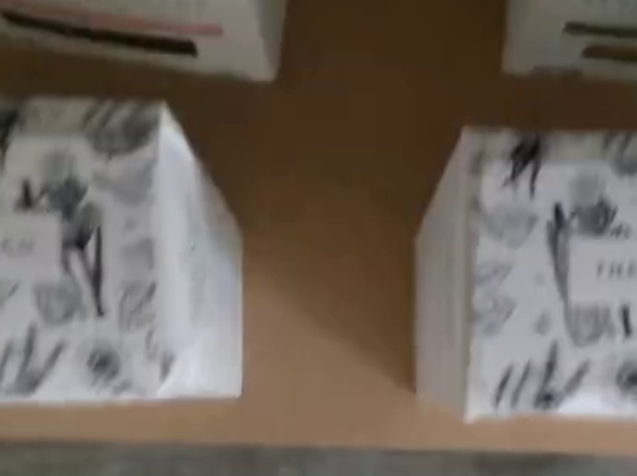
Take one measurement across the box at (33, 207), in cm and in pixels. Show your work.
Real span ≈ 6.4 cm
Edge pixels: (33, 99), (33, 400)
Span in the image = 400 - 99 = 301 px
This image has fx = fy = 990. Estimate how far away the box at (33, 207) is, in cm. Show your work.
Depth = focal length * real span / span in the image = 990 * 6.4 / 301 = 21.0 cm
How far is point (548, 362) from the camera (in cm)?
21.3
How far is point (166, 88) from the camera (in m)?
0.399
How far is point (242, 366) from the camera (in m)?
0.396
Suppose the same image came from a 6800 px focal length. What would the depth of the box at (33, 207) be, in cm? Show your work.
Depth = focal length * real span / span in the image = 6800 * 6.4 / 301 = 144.6 cm
